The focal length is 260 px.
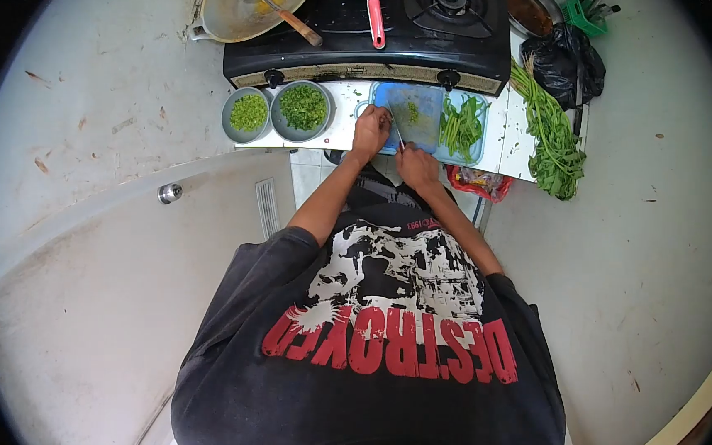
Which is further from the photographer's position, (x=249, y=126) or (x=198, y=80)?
(x=249, y=126)

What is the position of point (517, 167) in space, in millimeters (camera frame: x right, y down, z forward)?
(445, -162, 597)

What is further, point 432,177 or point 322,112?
point 322,112

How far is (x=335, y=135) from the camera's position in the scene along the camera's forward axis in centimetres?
65.8

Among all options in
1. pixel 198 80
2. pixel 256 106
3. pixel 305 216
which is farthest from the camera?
pixel 256 106

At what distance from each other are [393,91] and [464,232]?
1.272ft

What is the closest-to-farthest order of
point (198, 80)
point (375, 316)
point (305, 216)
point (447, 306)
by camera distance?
point (375, 316) < point (447, 306) < point (305, 216) < point (198, 80)

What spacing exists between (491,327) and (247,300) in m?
0.286

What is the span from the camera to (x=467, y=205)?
1.545 metres

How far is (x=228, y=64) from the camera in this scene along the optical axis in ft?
1.671

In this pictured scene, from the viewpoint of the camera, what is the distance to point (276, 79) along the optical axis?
54.5 centimetres

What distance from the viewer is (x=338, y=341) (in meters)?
0.224

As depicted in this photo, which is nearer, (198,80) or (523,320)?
(523,320)

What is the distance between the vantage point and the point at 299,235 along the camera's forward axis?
38.5 centimetres

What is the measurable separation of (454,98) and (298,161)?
1.146 metres

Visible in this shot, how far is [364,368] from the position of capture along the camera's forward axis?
7.85 inches

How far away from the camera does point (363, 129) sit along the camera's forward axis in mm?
541

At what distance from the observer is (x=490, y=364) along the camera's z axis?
21.0 cm

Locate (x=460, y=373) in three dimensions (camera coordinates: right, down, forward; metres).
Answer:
(0.100, 0.142, 0.197)

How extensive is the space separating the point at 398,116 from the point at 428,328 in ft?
1.697

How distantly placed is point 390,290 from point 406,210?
0.193 m

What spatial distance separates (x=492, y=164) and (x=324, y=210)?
0.480 m

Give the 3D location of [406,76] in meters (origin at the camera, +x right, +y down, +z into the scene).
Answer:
(0.115, -0.345, 0.519)
